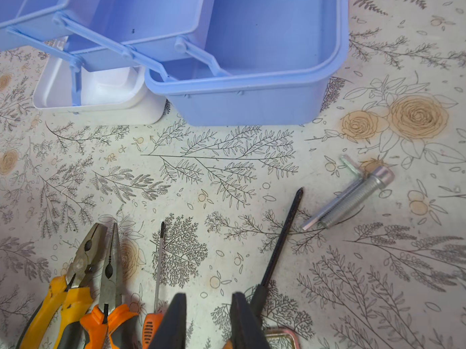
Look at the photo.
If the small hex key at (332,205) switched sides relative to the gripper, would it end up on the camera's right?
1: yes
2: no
2
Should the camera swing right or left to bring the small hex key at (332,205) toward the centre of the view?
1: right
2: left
1
